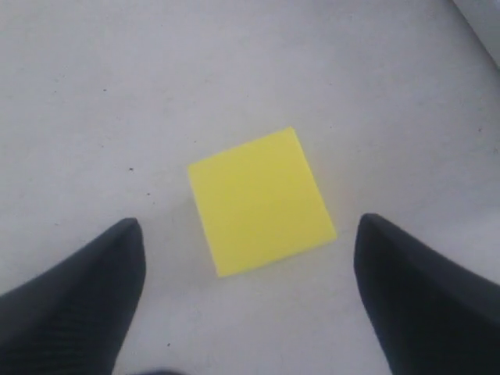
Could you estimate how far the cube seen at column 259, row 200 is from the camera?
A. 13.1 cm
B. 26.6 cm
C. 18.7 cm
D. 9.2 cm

C

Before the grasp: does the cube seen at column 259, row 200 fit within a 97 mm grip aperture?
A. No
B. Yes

B

